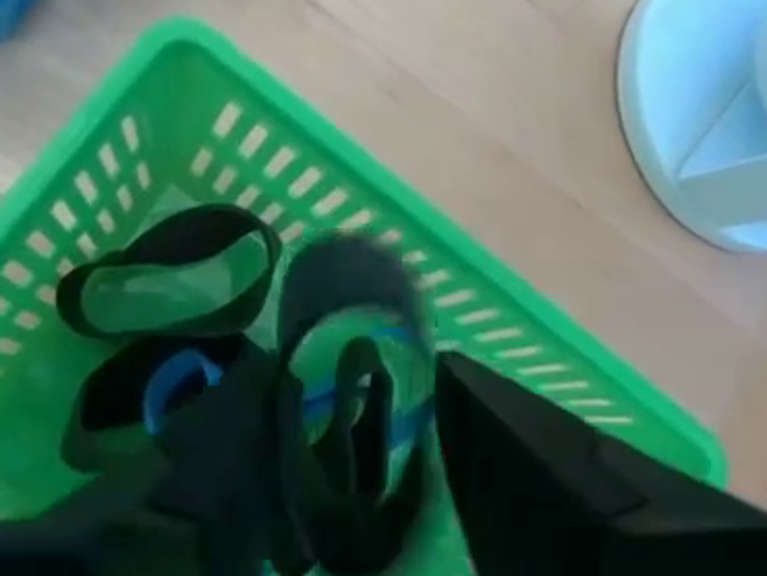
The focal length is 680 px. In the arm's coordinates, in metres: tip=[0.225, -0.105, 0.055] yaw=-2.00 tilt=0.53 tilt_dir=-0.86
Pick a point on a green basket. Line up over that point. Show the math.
Green basket: at (260, 311)
Where the gripper would land: (274, 366)
Error right in the image ≈ -0.008 m
Error up in the image ≈ 0.014 m
Image right, in the arm's axes = (cos(yaw), sin(yaw)) = (cos(-2.00), sin(-2.00)) = (-0.416, -0.909)
Image up, in the arm's axes = (-sin(yaw), cos(yaw)) = (0.909, -0.416)
Move = error right × image right + error up × image up = -0.008 × (-0.416, -0.909) + 0.014 × (0.909, -0.416) = (0.016, 0.001) m
New position = tip + move = (0.225, -0.105) + (0.016, 0.001) = (0.241, -0.104) m
Length of the move = √(0.016² + 0.001²) = 0.016 m
Lined up already (within 0.02 m)? 0.016 < 0.02, so yes
